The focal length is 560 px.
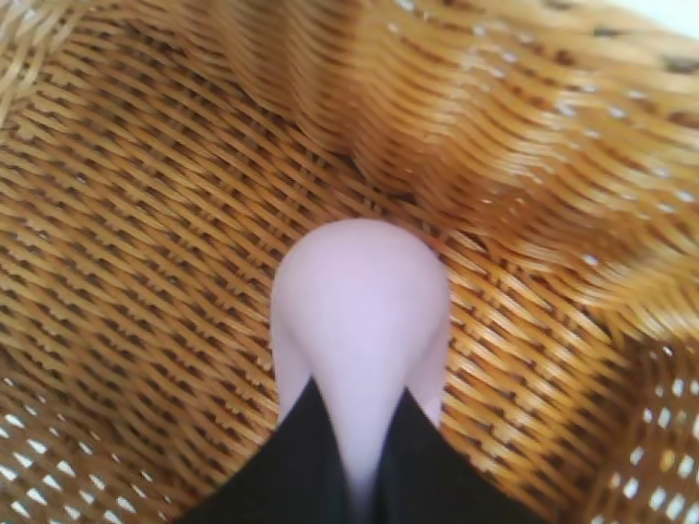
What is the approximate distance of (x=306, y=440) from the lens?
8.4cm

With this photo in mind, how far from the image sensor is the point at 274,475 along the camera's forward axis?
7.4 centimetres

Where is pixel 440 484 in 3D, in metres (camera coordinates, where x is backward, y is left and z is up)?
(-0.073, -0.011, -0.030)

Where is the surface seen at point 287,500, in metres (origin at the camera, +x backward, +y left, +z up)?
(-0.068, 0.008, -0.030)

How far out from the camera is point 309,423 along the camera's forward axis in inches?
3.49

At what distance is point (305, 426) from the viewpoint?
88 mm

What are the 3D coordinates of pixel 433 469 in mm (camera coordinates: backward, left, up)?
(-77, -11, -30)

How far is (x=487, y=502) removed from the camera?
69 millimetres

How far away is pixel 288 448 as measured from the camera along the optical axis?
0.082 m

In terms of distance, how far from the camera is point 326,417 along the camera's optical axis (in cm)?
9.0

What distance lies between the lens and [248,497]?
0.069 m

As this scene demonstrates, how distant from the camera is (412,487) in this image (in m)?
0.072
